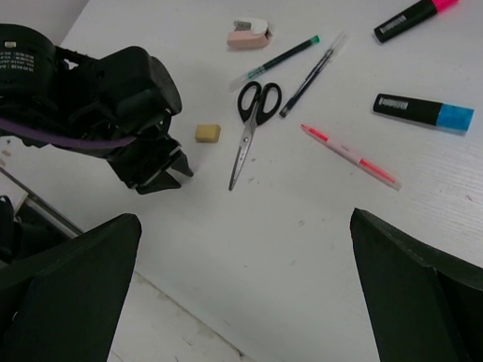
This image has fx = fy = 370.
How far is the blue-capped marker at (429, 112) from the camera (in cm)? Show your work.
Real size ≈ 10.3 cm
Edge pixels: (375, 102), (470, 121)
Apparent size = √((470 - 375)² + (121 - 102)²) = 97 px
Depth = focal length × real size / apparent size = 370 × 10.3 / 97 = 39.3 cm
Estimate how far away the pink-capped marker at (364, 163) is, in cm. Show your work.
Real size ≈ 14.2 cm
Edge pixels: (301, 124), (401, 186)
Apparent size = √((401 - 301)² + (186 - 124)²) = 118 px
Depth = focal length × real size / apparent size = 370 × 14.2 / 118 = 44.5 cm
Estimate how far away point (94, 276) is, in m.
0.109
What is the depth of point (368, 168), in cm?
42.4
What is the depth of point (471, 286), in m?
0.073
